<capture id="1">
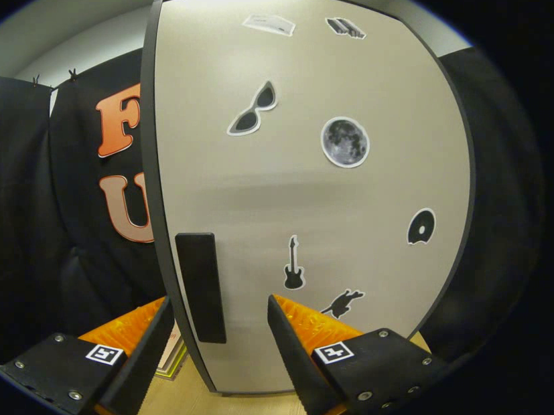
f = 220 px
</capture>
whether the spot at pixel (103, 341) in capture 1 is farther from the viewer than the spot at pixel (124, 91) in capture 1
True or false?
false
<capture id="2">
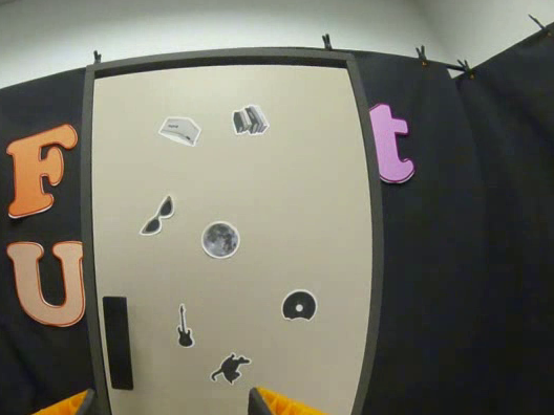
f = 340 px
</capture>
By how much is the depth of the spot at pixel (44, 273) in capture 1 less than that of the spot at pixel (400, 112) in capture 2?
595 mm
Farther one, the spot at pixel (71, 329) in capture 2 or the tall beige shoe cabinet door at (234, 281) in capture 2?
the spot at pixel (71, 329) in capture 2
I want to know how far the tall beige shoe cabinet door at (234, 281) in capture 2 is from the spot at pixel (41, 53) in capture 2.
approx. 1399 mm
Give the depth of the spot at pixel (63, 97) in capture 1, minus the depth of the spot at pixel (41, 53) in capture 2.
-534 mm
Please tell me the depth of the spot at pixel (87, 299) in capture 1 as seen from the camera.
approx. 602 mm
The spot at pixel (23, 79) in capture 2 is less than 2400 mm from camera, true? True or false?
true
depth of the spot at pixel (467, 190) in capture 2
approx. 1019 mm
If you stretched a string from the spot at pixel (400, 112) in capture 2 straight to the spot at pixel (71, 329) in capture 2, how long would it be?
approx. 1272 mm
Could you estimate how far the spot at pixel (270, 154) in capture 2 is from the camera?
approx. 374 mm
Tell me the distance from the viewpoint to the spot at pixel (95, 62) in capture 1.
approx. 514 mm
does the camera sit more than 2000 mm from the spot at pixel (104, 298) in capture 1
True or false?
false
